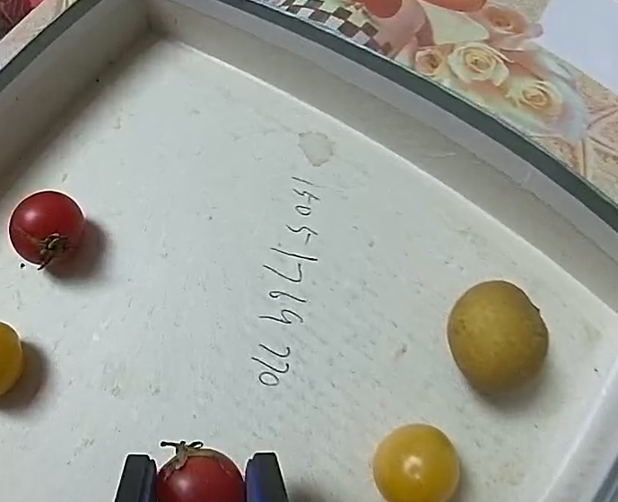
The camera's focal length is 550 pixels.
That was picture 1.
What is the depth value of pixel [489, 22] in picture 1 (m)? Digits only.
0.201

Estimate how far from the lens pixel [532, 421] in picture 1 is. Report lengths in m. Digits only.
0.140

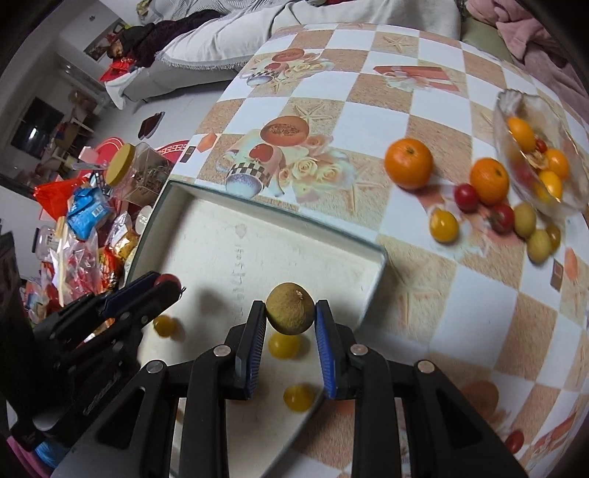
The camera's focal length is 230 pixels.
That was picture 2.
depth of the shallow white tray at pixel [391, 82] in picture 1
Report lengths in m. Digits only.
0.150

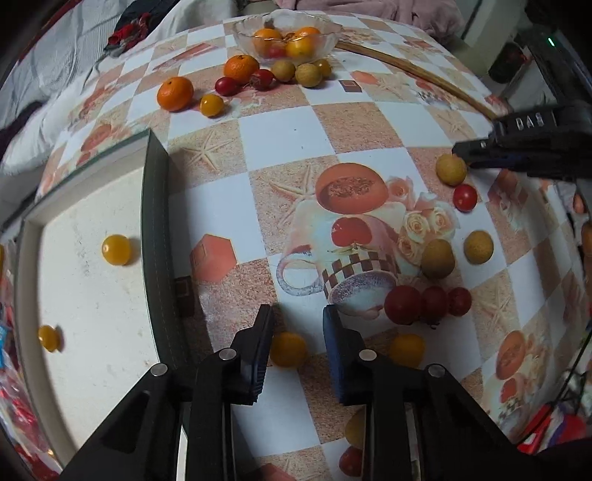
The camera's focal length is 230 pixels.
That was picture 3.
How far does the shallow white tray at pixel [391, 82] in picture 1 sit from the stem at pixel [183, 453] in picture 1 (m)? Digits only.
0.112

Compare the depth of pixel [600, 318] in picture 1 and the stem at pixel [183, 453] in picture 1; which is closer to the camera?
stem at pixel [183, 453] in picture 1

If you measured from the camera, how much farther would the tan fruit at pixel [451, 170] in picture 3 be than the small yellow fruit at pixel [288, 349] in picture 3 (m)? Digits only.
0.029

